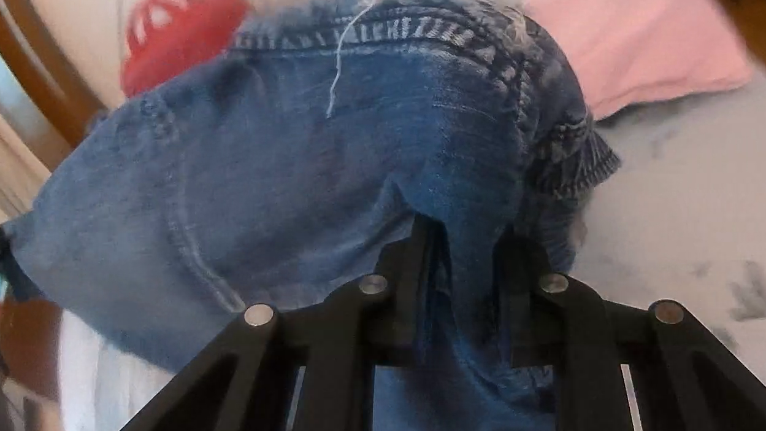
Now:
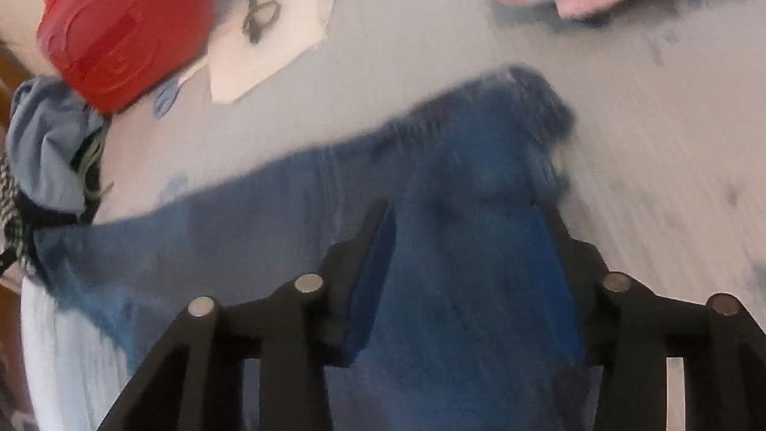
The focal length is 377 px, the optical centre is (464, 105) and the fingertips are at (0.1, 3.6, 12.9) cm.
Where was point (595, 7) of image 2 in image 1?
[603, 115]
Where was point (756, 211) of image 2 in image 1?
[720, 284]
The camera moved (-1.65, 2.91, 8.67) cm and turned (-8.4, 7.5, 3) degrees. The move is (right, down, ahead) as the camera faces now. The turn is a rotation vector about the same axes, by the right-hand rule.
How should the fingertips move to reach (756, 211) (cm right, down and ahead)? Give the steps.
Match in image 1: (720, 284)
Lens distortion: noticeable, but triangulation still works here
Corrected for the turn = (720, 284) rotated by (8.4, -7.5, -3) degrees = (649, 200)
Parallax in x = 649 - 756 = -107 px
Pixels from centre = 649 - 464 = 185 px
Depth = (focal length × move right - pixels from centre × move ahead) / parallax = (377 × (-1.65) - 185 × 8.67) / (-107) = (-622.05 - 1603.95) / (-107) = -2226 / (-107) = 20.8 cm
Right of the camera ≈ 21.6 cm
Down from the camera ≈ 7.8 cm
From the fingertips = (right, down, depth) - fingertips = (21.6, 7.8, 20.8) - (0.1, 3.6, 12.9) = (21.5, 4.2, 7.9) cm
Would the fingertips close on that exact spot? no
